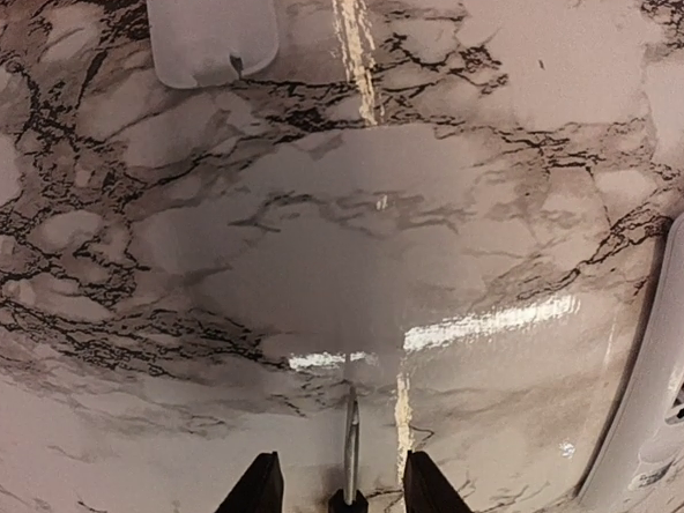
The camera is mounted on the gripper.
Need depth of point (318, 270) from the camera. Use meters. 0.093 m
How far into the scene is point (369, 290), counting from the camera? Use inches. 3.8 in
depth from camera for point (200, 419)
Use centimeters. 10.7 cm
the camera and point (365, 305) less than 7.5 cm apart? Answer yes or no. No
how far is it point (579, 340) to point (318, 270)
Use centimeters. 8.4 cm
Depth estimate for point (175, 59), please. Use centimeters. 7.2 cm
